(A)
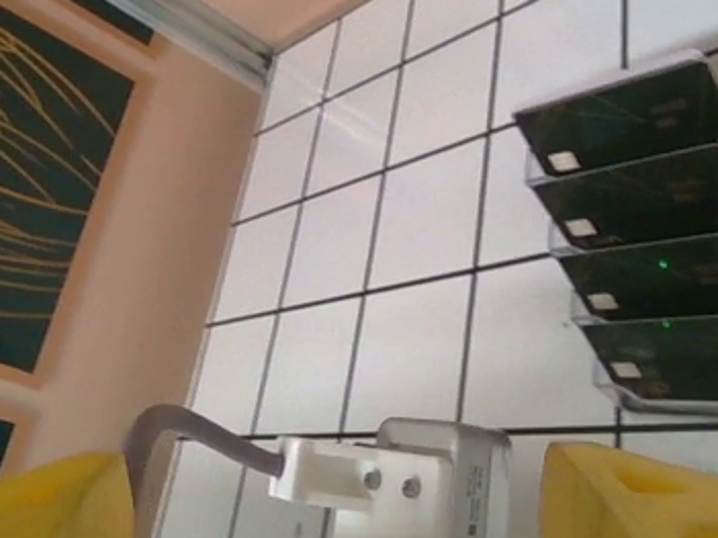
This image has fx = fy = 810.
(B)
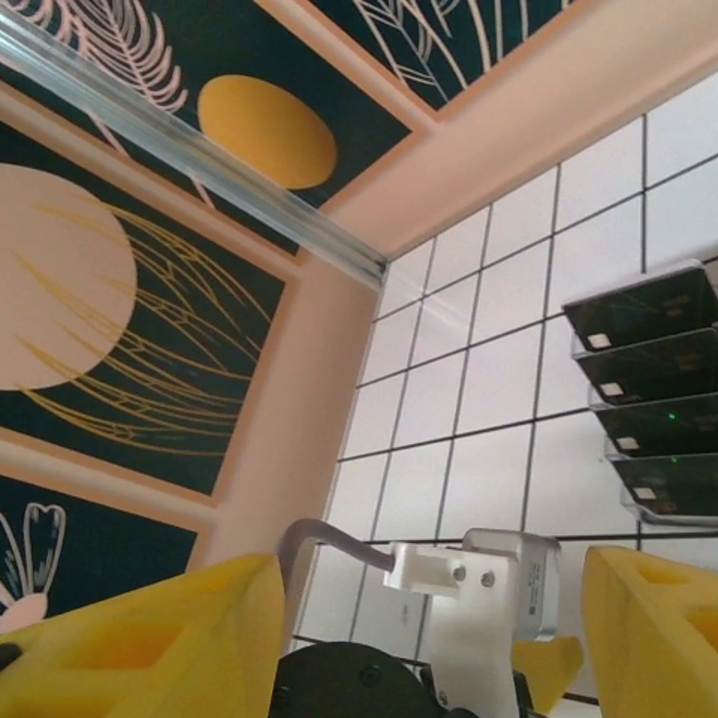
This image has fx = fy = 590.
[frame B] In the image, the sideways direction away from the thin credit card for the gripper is left.
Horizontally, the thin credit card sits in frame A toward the right.
